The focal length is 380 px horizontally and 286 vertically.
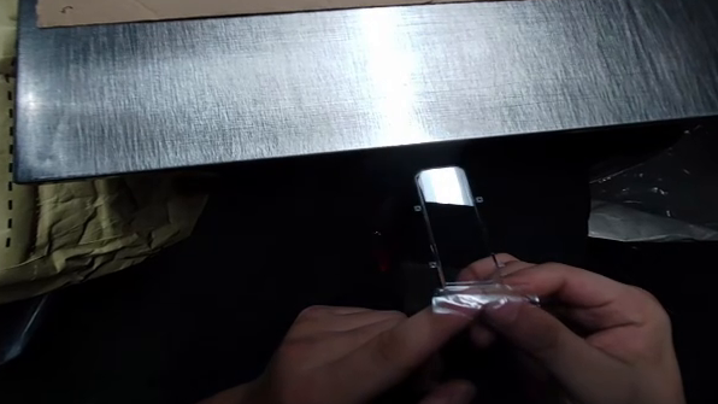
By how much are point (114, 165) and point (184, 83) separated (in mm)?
77

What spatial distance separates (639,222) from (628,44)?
351 mm

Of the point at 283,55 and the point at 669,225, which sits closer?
the point at 283,55

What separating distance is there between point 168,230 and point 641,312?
0.540 metres

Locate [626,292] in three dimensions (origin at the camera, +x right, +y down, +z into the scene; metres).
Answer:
(0.124, 0.054, 0.183)

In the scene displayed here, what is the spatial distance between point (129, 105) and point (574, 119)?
28.1 cm

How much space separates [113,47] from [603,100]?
319 mm

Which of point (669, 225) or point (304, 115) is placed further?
point (669, 225)

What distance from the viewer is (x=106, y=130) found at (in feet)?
0.773

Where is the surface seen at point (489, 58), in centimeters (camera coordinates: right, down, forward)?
(8.6, -12.5, 22.6)

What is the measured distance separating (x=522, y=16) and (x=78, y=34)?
292 millimetres

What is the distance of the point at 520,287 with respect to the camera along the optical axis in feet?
0.595

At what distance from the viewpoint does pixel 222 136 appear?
0.234 meters

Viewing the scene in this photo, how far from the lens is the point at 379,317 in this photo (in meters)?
0.212

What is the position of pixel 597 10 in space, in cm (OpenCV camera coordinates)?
(16.4, -17.2, 22.2)

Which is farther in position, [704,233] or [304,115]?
[704,233]

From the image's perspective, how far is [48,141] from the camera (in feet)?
0.777

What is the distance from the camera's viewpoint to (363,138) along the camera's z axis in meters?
0.232

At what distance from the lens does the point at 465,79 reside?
227 millimetres

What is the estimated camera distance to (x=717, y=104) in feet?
0.727

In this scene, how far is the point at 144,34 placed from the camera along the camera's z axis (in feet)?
0.756
